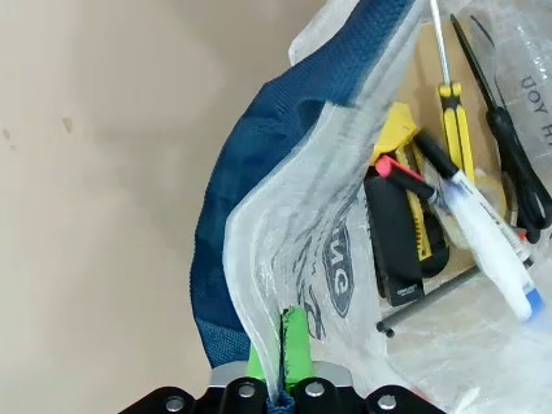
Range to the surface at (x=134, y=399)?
383 mm from the camera.
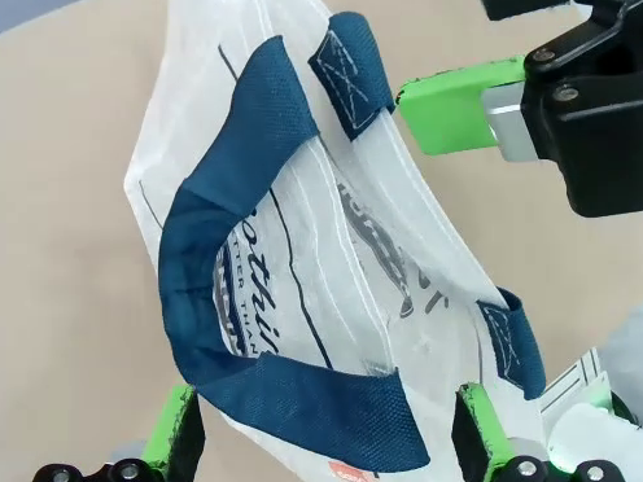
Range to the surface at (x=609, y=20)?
93 mm from the camera.
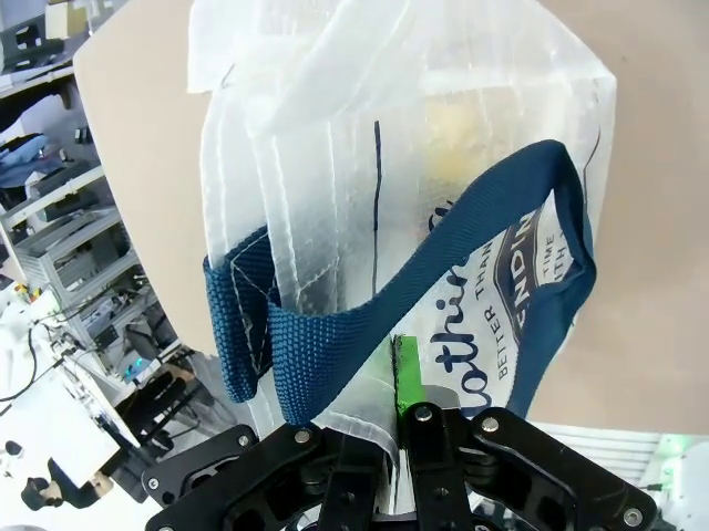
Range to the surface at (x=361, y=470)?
85 mm from the camera.
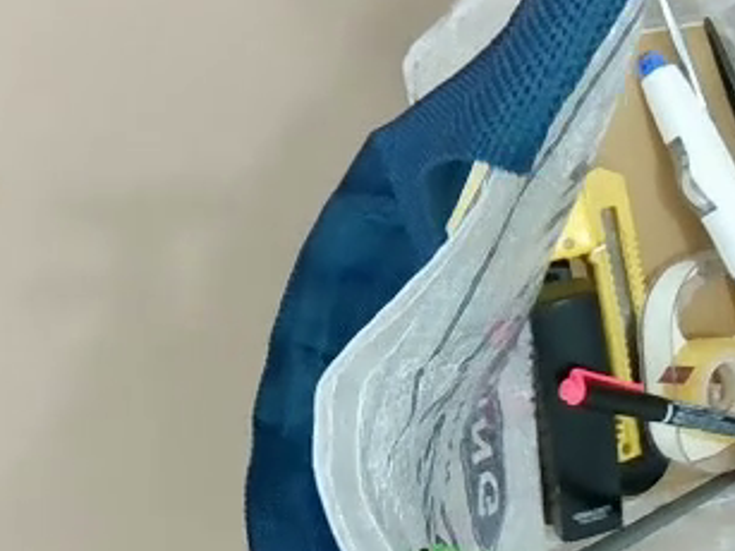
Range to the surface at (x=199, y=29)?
361 mm from the camera.
